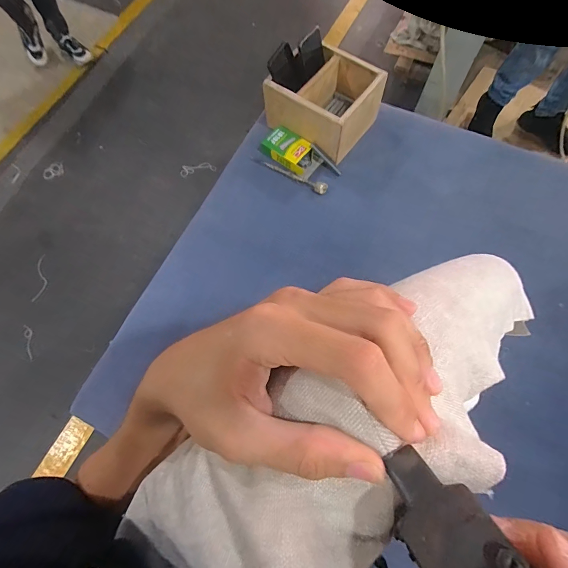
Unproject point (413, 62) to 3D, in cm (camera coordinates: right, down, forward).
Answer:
(71.8, -122.7, 190.6)

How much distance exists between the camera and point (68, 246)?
1.653 metres

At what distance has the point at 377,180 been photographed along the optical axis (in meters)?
0.829

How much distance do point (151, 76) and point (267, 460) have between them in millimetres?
2442

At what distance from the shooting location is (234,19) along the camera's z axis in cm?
210.1

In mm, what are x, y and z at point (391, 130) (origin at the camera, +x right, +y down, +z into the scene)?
(281, -399, 894)

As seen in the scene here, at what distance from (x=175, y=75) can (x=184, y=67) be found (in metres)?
0.085

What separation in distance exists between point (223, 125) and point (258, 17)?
0.741m

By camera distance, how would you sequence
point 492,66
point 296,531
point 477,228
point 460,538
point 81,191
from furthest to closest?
point 81,191 > point 492,66 > point 477,228 > point 296,531 > point 460,538

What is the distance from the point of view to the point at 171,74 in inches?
81.27

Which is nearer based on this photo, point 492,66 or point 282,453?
point 282,453

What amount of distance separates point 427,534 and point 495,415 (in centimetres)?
71.1

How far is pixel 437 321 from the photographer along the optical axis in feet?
0.649

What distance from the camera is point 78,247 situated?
166.0 centimetres

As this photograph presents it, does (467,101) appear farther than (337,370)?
Yes

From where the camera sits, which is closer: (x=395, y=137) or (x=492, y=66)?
(x=395, y=137)

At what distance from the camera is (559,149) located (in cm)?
128.7

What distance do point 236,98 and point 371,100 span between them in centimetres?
148.2

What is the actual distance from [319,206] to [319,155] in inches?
5.41

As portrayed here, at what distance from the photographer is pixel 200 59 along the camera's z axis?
209.3 cm

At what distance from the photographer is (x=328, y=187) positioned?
0.816 m

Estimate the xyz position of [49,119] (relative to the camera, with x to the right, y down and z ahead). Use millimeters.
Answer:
(-1328, -935, 1946)

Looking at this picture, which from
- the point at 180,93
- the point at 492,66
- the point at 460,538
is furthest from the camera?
the point at 180,93
